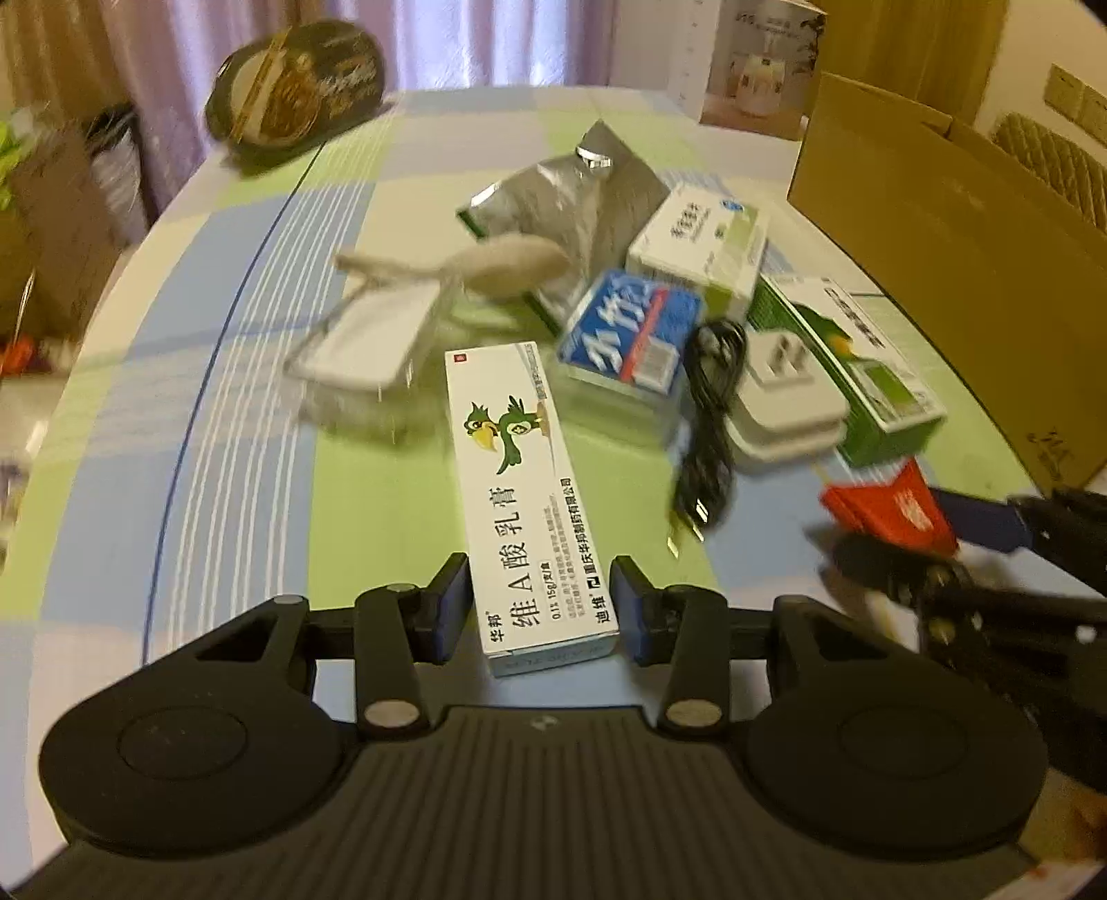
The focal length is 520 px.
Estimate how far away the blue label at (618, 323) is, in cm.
22.6
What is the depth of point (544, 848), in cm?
4.0
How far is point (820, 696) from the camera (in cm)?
5.8
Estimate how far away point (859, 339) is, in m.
0.226
